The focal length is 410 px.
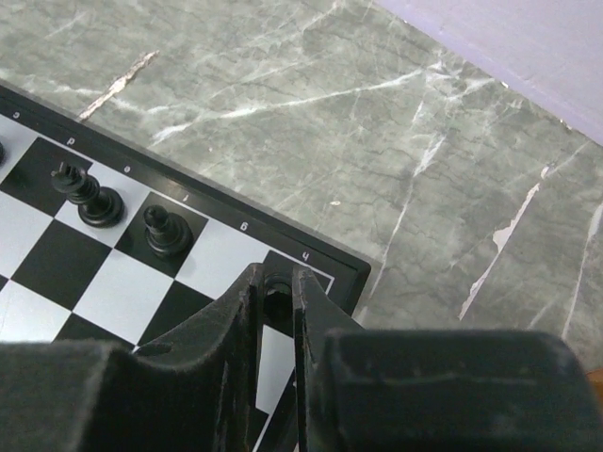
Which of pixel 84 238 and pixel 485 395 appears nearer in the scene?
pixel 485 395

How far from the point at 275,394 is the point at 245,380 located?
85mm

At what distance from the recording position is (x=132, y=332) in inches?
6.82

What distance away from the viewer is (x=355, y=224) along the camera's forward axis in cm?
21.6

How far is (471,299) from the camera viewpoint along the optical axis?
0.209 meters

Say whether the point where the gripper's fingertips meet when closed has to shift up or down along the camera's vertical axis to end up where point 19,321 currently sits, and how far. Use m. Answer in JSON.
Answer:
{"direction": "down", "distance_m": 0.023}

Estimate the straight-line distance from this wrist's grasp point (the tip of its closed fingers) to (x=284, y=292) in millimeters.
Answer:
28

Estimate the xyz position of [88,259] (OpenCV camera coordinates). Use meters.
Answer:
(-0.095, 0.015, 0.181)

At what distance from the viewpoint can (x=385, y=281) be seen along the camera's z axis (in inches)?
8.19

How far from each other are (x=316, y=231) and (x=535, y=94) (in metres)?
0.164

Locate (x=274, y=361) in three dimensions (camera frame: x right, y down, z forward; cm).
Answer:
(-1.2, 5.8, 17.6)

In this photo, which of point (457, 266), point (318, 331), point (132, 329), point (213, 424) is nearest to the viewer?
point (213, 424)

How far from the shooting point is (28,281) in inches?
6.90

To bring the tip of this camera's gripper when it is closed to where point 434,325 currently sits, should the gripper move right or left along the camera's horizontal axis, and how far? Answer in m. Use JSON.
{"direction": "right", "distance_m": 0.074}

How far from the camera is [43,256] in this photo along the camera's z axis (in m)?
0.179

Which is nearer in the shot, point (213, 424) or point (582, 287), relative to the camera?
point (213, 424)

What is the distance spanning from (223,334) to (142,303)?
110mm

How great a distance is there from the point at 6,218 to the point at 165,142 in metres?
0.083

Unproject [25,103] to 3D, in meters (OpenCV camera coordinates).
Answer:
(-0.139, -0.062, 0.201)

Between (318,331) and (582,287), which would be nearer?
(318,331)

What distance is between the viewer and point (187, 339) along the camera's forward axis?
0.079 meters

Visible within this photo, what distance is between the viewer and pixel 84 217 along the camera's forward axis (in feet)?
0.588

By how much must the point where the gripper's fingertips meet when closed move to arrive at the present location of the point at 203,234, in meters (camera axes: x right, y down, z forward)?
(-0.037, -0.014, 0.040)

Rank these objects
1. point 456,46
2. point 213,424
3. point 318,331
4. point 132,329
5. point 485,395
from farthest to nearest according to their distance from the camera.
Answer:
point 456,46 > point 132,329 > point 318,331 > point 213,424 > point 485,395

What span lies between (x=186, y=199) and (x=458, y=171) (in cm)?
14.9

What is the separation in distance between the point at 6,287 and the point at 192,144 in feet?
0.359

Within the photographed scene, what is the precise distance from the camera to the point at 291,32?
0.250 metres
